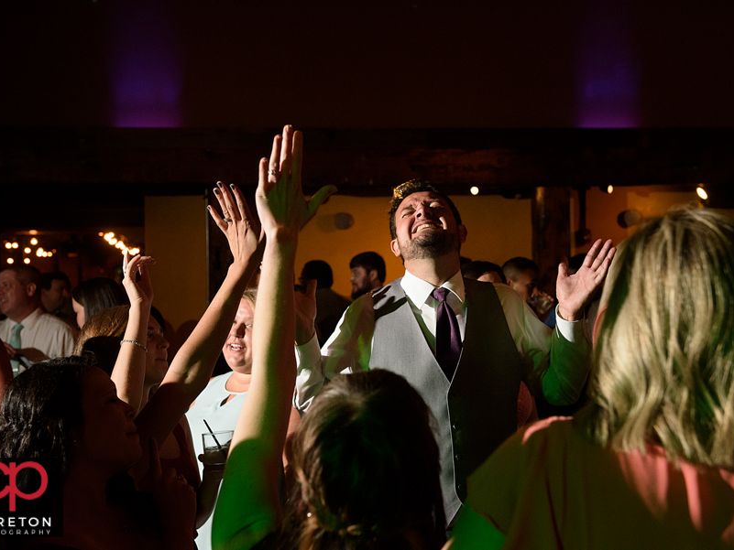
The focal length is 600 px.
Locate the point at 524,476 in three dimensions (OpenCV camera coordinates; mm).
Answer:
(173, 222, 652)

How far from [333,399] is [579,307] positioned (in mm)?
1023

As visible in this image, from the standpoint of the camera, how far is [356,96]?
13.4ft

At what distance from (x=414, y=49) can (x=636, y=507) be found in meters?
3.38

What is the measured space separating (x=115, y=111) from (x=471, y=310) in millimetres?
3531

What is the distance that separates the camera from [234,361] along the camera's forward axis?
186cm

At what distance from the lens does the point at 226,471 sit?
0.76 meters

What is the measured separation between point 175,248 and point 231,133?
6.01 feet

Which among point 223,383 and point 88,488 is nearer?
point 88,488

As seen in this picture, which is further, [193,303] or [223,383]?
[193,303]

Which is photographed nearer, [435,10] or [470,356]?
[470,356]

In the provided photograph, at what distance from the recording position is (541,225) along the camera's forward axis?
4639mm

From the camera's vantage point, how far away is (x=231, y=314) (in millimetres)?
1213

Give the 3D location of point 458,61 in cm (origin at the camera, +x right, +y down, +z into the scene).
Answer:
(57, -133, 370)

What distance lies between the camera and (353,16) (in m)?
3.30

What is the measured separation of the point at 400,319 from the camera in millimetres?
1717

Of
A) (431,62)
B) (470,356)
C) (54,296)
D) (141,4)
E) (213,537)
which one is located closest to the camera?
(213,537)

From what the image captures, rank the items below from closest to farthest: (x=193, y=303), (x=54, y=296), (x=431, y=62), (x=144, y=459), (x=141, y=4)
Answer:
(x=144, y=459)
(x=141, y=4)
(x=431, y=62)
(x=54, y=296)
(x=193, y=303)

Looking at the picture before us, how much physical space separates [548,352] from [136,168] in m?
3.47

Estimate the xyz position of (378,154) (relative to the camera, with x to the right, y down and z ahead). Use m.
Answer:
(0.09, -0.86, 4.25)

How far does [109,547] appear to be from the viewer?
102 cm

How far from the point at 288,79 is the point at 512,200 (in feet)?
11.0

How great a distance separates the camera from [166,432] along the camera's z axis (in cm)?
122
